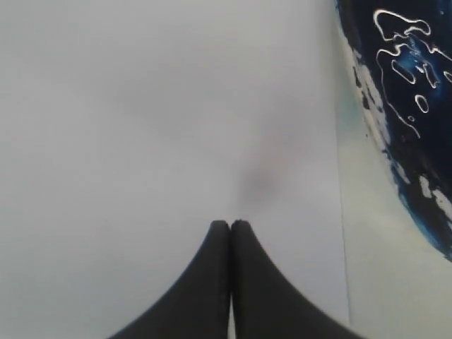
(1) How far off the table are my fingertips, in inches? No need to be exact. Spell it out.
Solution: one inch
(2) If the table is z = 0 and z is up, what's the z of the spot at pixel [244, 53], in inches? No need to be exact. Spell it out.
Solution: zero inches
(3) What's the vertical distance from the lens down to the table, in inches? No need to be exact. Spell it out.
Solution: six inches
